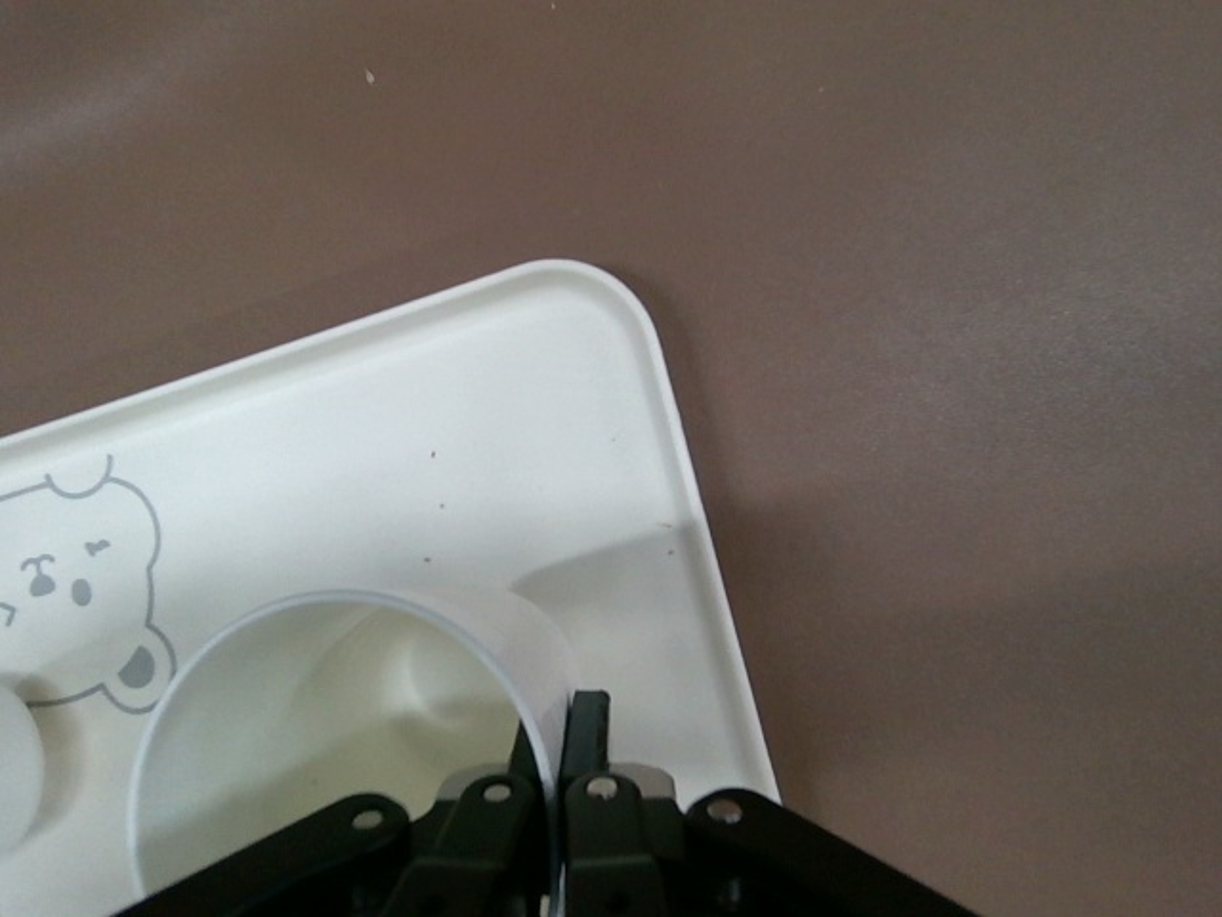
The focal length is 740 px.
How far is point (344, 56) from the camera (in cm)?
24.6
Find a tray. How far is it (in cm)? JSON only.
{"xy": [478, 434], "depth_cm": 23.2}
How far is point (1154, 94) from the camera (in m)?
0.201
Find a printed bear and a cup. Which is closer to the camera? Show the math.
Printed bear: pixel (79, 549), depth ≈ 26.1 cm
Cup: pixel (329, 696), depth ≈ 18.5 cm
Compare the depths: 18.5 < 26.1
Closer to the camera: cup
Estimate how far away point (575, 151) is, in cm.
23.1
